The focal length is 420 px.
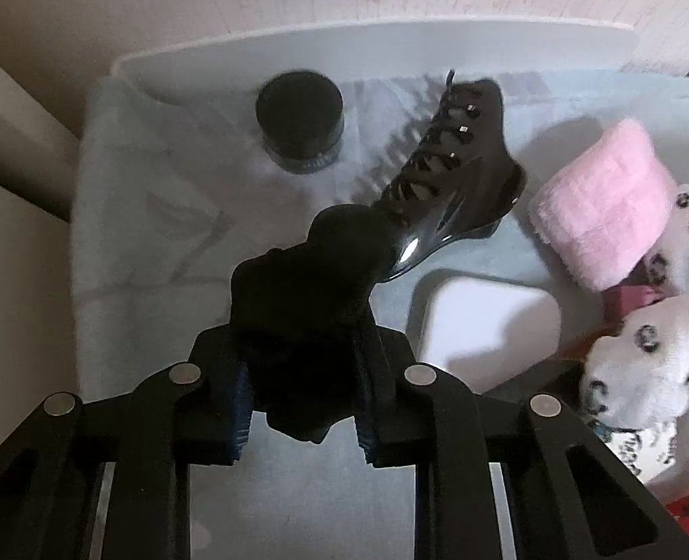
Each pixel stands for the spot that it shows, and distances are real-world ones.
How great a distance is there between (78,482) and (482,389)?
0.627 feet

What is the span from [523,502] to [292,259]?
8.0 cm

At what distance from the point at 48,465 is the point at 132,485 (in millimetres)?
16

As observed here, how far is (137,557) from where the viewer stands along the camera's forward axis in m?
0.042

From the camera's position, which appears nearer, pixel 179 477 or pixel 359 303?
pixel 179 477

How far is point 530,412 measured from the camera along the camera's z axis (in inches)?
2.82

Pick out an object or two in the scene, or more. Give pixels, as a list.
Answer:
- black scrunchie [309, 292]
- white box [489, 326]
- small black jar [300, 122]

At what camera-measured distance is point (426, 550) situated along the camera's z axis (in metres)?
0.051

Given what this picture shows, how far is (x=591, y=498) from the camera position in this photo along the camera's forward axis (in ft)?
0.188

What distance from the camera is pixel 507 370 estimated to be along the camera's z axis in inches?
8.16

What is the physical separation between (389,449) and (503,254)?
174 mm

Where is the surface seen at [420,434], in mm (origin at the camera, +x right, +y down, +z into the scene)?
(15, 29, 74)

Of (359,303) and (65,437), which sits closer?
(65,437)

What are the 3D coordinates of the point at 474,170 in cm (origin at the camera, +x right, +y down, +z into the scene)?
(5.8, -4.7, 17.3)

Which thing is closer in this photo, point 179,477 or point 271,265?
point 179,477

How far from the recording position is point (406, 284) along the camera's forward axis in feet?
0.726

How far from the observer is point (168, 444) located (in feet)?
0.201

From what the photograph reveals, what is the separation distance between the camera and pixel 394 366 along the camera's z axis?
0.293 ft
